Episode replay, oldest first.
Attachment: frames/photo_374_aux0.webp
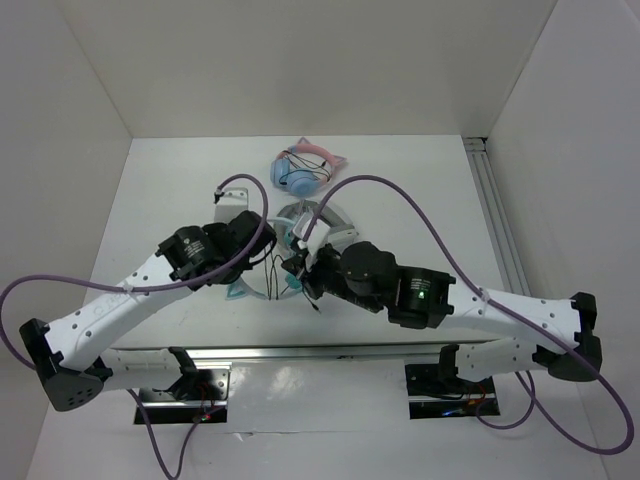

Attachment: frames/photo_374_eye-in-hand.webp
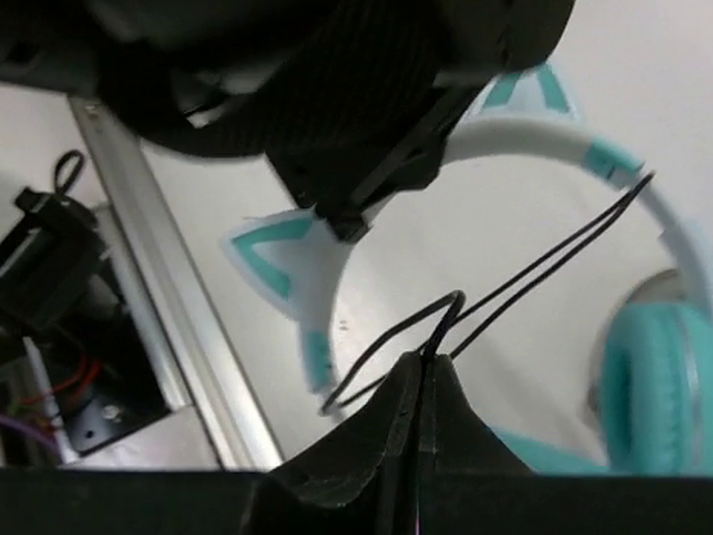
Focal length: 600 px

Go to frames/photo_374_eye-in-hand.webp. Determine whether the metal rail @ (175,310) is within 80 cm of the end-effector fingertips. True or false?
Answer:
True.
